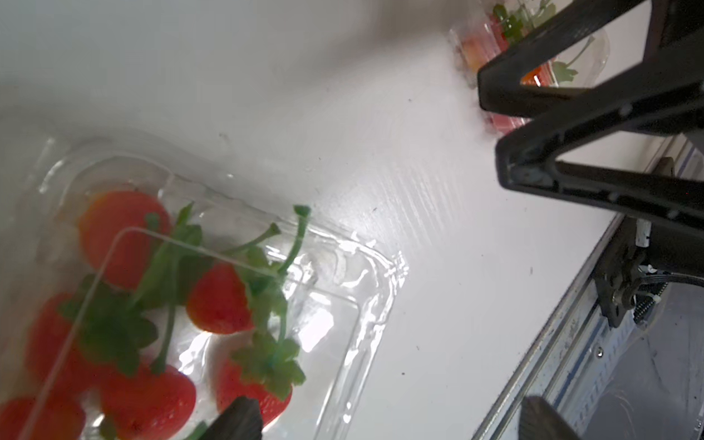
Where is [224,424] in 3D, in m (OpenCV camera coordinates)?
(-0.027, 0.042, 0.086)

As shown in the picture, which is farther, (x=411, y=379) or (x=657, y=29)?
(x=411, y=379)

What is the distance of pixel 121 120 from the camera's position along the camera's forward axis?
118 mm

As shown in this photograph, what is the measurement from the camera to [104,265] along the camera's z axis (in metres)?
0.118

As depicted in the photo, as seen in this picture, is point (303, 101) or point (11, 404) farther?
point (303, 101)

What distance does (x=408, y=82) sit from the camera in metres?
0.175

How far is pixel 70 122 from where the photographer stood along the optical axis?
4.42 inches

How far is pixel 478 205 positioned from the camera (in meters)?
0.214

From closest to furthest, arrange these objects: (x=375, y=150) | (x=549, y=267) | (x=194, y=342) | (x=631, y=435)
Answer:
1. (x=194, y=342)
2. (x=375, y=150)
3. (x=549, y=267)
4. (x=631, y=435)

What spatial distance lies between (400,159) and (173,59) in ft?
0.326

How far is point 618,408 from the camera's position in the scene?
1.212 ft

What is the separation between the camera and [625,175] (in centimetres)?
9.8

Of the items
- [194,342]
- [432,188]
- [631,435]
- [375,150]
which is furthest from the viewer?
[631,435]

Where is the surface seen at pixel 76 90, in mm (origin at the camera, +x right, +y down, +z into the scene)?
(-77, -34, 112)

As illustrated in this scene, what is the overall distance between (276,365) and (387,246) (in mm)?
69

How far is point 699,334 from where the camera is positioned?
0.544 m

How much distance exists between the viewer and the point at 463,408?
0.227 meters

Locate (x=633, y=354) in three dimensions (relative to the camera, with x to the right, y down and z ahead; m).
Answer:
(0.306, 0.136, 0.378)

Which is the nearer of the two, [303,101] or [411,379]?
[303,101]

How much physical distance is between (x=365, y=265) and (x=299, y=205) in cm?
4.3

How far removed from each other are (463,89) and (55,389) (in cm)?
19.8

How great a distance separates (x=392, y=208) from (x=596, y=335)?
26.5cm

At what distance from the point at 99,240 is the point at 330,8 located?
0.112 meters
